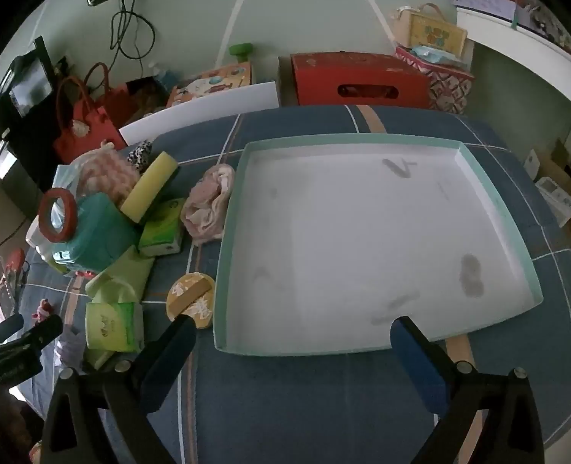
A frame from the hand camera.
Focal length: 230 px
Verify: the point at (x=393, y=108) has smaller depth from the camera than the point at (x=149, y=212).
no
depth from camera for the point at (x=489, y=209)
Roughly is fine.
197 mm
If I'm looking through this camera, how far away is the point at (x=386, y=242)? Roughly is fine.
201 mm
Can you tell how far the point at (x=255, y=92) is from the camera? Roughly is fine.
420 mm
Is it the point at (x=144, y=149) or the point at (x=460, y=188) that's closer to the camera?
the point at (x=460, y=188)
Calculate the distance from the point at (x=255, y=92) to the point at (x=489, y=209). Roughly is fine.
456 mm
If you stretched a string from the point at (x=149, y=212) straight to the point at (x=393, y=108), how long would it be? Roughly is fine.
438 mm
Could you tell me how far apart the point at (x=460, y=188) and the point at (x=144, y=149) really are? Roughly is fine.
471 mm
